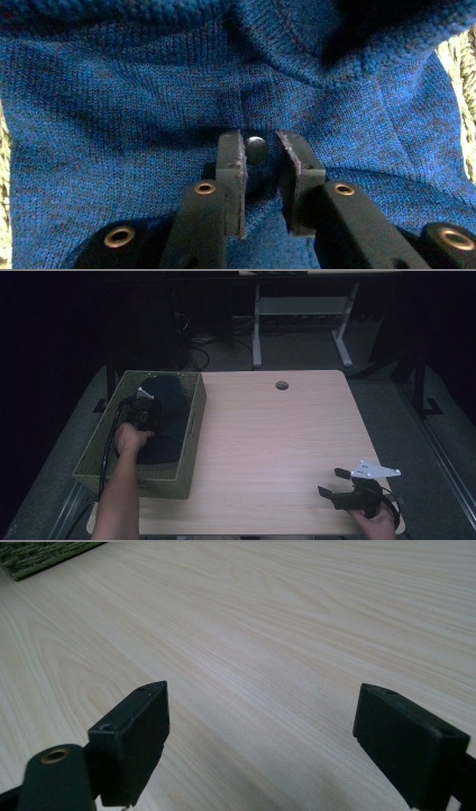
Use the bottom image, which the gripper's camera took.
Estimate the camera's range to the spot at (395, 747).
Roughly 7.6 cm
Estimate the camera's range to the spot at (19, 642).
Roughly 22.5 cm
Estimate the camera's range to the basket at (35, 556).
Roughly 29.9 cm
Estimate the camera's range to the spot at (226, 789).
Roughly 12.4 cm
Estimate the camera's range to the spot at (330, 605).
Roughly 20.0 cm
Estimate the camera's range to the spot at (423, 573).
Roughly 21.0 cm
